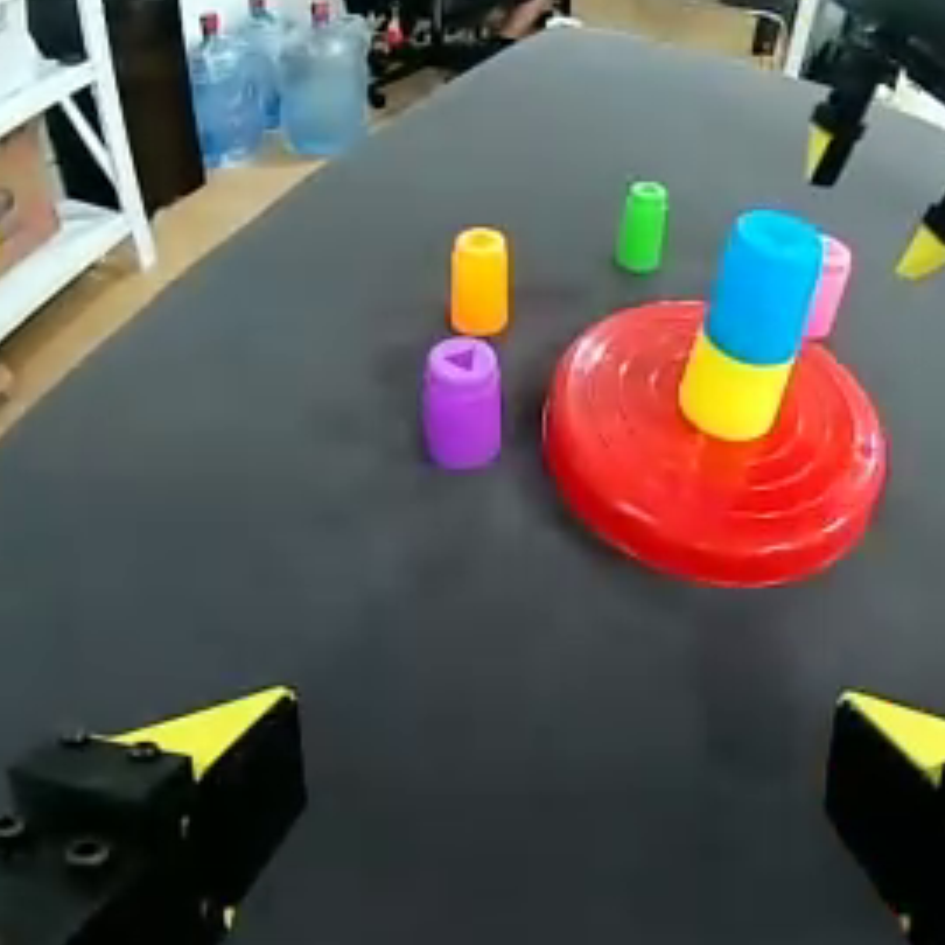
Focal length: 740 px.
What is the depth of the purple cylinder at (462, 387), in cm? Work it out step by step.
True size ≈ 5.9 cm
Endpoints: (462, 337), (462, 467)
Apparent size = 467 − 337 = 130 px
Distance = focal length × true size ÷ apparent size = 740 × 5.9 ÷ 130 = 33.6 cm
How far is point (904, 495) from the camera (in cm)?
35.3
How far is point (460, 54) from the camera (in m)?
2.01
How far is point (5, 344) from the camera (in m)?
1.33
